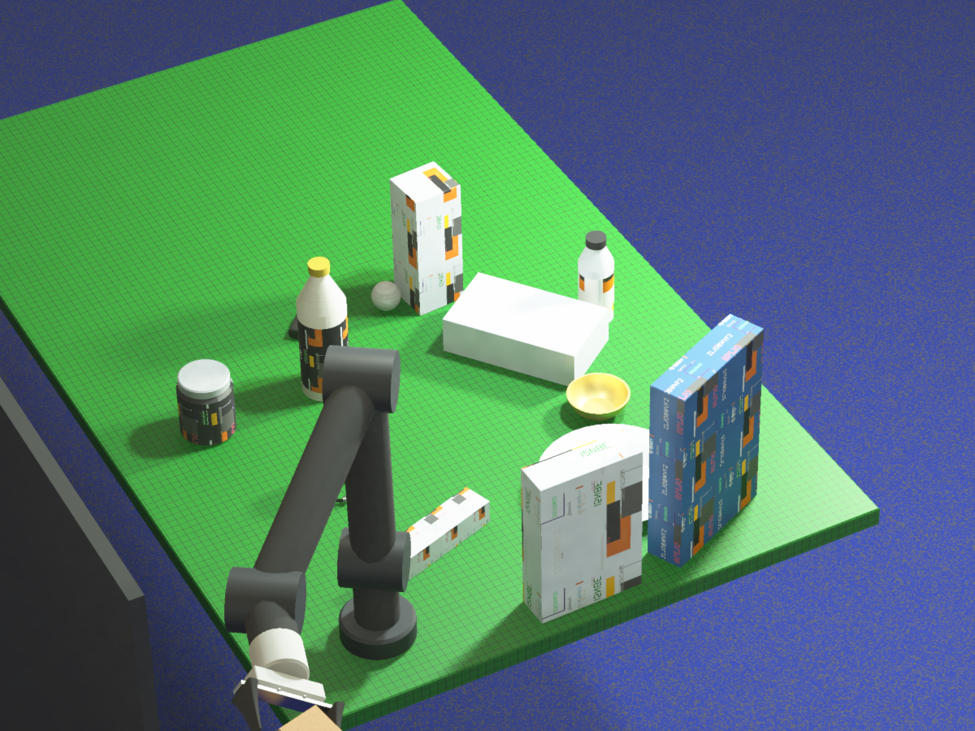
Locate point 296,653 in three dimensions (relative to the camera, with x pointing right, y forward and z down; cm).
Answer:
(-21.7, 380.3, 32.8)

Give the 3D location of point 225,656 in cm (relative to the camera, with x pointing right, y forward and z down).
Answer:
(-42.6, 543.6, 47.4)

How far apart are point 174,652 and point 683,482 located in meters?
1.40

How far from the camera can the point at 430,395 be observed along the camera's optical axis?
469.3 cm

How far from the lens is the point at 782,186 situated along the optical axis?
251.95 inches

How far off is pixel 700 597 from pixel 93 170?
1.24 meters

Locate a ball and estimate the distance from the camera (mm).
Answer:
(386, 296), 4814 mm

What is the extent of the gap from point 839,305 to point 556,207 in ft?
4.00

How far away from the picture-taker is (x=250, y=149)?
5.16m

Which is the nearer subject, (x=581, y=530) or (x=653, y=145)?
(x=581, y=530)

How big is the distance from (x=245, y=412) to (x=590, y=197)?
183.2 centimetres

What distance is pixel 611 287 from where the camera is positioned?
4776 mm

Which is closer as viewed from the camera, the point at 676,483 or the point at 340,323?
the point at 676,483

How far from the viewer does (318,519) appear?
392.4 centimetres

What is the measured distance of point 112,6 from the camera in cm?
692.7

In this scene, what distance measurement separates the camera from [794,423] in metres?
4.63

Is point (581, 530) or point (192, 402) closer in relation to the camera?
point (581, 530)

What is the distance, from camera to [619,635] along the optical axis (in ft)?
17.90
